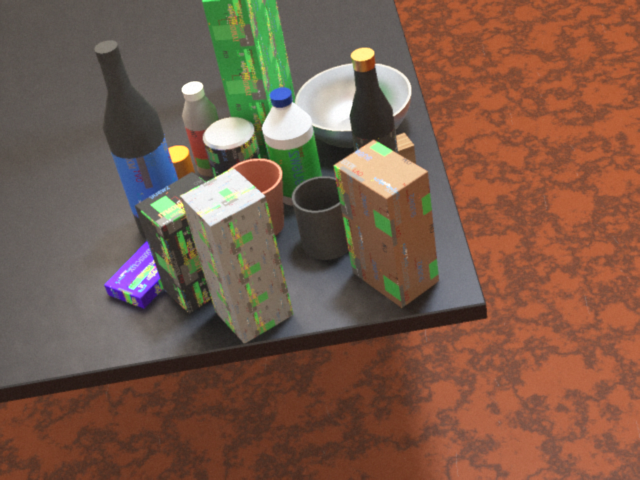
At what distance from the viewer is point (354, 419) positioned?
2.085 metres

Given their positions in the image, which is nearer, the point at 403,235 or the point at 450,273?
the point at 403,235

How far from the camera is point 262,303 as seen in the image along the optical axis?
1318 mm

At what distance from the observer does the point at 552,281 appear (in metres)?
2.282

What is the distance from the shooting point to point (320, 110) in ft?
5.433

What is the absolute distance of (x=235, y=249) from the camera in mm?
1245

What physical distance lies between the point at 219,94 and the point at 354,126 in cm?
42.0

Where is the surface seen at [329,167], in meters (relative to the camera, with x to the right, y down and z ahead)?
(0.014, -0.109, 1.580)

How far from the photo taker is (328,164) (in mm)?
1586

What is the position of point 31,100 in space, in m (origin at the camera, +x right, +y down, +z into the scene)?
(-0.505, -0.244, 1.847)

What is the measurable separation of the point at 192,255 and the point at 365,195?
0.246 meters

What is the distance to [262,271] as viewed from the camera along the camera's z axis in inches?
50.77

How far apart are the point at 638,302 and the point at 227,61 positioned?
114.6 centimetres

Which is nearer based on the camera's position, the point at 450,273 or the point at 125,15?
the point at 450,273

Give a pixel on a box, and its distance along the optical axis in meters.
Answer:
(136, 279), 1.428 meters

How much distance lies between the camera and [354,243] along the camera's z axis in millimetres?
1352

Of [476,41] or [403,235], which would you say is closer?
[403,235]

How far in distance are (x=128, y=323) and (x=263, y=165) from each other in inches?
11.31
